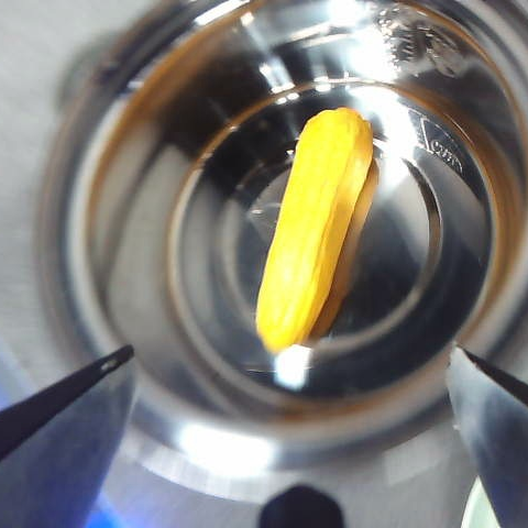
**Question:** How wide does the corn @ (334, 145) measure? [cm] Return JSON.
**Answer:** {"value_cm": 3.5}

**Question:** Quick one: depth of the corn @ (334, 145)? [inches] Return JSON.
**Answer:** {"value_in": 10.1}

